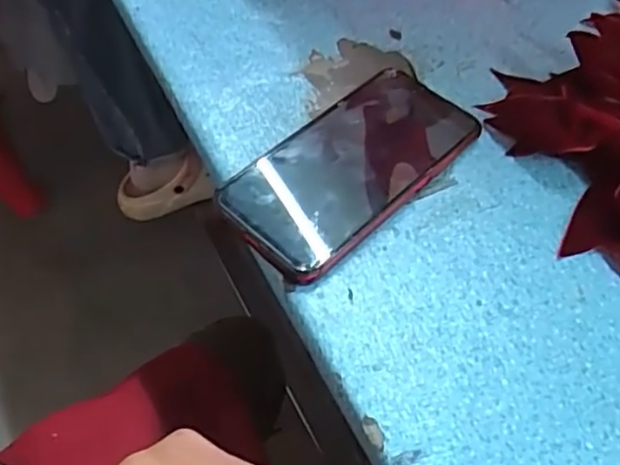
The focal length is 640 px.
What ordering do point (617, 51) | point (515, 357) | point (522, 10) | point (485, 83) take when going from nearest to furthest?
point (515, 357) < point (617, 51) < point (485, 83) < point (522, 10)

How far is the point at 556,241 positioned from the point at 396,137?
0.11 metres

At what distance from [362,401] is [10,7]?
1.03 m

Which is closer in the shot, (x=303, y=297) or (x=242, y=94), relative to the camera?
(x=303, y=297)

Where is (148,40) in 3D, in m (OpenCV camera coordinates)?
(-0.106, -0.126, 0.423)

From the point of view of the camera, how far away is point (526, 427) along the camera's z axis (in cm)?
29.0

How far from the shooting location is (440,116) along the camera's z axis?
1.269ft

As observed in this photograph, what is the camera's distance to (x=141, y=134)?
3.201ft

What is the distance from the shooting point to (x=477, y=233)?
351mm

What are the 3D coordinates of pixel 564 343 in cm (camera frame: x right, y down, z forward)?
(12.5, 5.4, 31.5)

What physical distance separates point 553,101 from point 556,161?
0.118 feet

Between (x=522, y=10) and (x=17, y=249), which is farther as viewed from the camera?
(x=17, y=249)

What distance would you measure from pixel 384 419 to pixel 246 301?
0.83 m

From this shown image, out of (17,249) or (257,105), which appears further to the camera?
(17,249)

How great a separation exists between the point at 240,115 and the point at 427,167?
0.12 m

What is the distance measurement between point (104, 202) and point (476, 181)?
0.89 meters

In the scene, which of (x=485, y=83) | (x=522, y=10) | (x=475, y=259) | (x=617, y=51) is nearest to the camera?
(x=475, y=259)

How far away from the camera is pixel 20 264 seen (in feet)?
3.86

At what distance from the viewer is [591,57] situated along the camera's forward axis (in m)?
0.39

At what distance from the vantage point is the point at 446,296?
328 mm

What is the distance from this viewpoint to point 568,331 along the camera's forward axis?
0.32m

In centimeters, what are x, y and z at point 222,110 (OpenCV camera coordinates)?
(-5.3, -7.5, 39.3)

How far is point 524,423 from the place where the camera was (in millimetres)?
291
